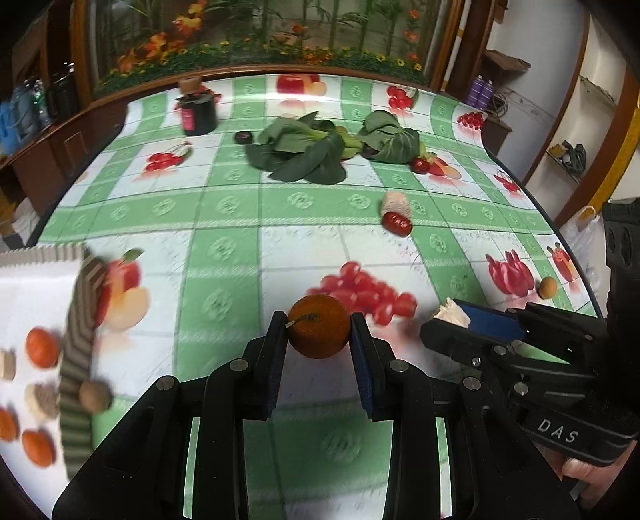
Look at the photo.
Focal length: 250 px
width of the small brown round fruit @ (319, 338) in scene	28 millimeters
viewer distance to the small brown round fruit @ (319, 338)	107 millimeters
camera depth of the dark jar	269 millimeters
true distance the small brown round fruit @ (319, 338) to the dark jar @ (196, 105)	349 millimeters
